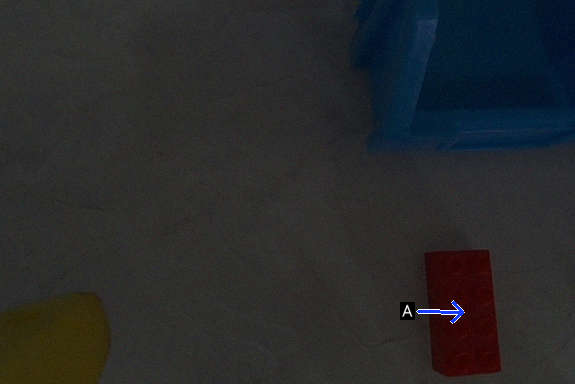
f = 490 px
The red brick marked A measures 3.6 centimeters across.
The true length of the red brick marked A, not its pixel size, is 6.3 centimeters.
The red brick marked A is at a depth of 25.7 centimeters.
